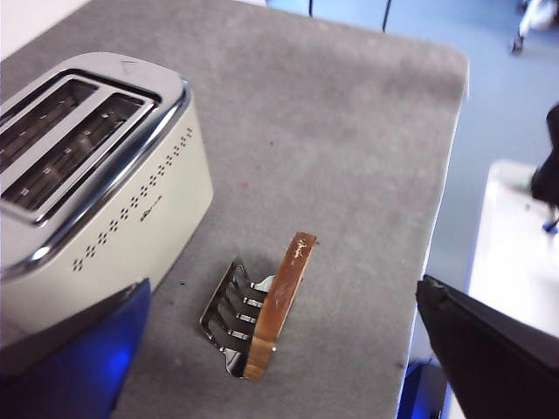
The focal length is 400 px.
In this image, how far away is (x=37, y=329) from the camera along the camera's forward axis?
0.339 meters

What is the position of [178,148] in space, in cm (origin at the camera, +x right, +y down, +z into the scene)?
(-10.5, -6.0, 38.7)

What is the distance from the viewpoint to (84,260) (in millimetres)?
315

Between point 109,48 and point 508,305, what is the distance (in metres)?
0.773

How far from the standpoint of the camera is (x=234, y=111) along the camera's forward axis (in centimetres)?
64.1

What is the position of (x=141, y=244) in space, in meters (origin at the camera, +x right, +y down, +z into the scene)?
(-0.137, 0.033, 0.377)

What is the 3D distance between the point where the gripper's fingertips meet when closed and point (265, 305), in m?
0.167

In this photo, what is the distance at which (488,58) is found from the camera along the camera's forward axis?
2195 mm

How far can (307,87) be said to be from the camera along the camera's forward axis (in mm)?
677

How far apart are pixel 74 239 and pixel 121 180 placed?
0.191 ft

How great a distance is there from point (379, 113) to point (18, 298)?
0.535m

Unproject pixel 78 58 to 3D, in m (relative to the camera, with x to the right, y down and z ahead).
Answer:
(-0.219, -0.160, 0.420)

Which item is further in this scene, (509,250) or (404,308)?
(509,250)

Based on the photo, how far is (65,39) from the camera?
769 millimetres

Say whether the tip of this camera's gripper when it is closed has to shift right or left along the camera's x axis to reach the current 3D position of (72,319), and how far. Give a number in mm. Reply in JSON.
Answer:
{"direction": "left", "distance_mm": 44}

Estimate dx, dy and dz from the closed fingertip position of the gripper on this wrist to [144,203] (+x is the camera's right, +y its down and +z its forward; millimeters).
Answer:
(-128, -32, 227)

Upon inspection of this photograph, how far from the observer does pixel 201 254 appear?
483mm

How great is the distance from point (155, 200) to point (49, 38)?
61.2cm

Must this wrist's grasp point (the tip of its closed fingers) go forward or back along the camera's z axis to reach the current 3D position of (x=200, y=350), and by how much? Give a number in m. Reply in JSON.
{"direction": "back", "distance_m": 0.045}

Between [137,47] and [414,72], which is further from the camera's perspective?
[137,47]

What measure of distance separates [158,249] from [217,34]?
536 mm

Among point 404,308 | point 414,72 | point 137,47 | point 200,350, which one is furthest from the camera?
point 137,47

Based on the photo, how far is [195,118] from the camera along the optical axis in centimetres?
40.6

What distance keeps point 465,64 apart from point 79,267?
0.701 metres

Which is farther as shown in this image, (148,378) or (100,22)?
(100,22)

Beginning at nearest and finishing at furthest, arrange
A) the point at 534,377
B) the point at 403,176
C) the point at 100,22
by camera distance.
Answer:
the point at 534,377, the point at 403,176, the point at 100,22

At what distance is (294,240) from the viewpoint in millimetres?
338
